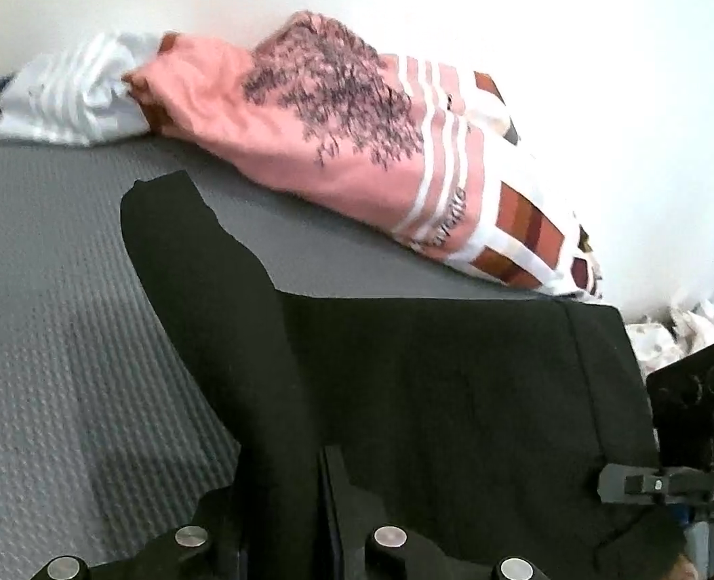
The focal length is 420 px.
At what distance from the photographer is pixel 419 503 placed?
143mm

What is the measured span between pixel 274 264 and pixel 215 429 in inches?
5.63

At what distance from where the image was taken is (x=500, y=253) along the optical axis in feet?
1.43

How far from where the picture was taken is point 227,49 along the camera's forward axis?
34.3 centimetres

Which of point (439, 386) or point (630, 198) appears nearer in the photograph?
point (439, 386)

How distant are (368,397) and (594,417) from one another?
0.12m

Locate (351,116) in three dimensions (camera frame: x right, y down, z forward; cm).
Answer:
(0.0, -16.0, 36.0)

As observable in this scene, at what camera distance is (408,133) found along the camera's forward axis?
375 millimetres

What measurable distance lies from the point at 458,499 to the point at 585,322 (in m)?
0.13

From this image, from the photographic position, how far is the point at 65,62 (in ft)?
0.88

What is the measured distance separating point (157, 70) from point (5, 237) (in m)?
0.19

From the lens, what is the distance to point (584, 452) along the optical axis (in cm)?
16.9

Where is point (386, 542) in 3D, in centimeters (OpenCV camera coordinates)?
(0.7, 4.9, 7.1)

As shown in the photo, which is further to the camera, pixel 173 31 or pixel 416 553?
pixel 173 31

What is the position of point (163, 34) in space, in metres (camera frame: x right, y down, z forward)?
(-0.164, -0.247, 0.307)

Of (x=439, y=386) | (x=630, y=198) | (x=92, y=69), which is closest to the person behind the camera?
(x=439, y=386)

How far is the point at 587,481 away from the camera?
0.16m

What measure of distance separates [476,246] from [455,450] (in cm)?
29.5

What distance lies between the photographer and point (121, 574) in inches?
2.19

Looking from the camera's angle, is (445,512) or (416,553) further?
(445,512)

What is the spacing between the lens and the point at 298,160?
33.4cm

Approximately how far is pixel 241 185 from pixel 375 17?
273 mm

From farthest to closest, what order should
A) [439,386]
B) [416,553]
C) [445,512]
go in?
[439,386]
[445,512]
[416,553]
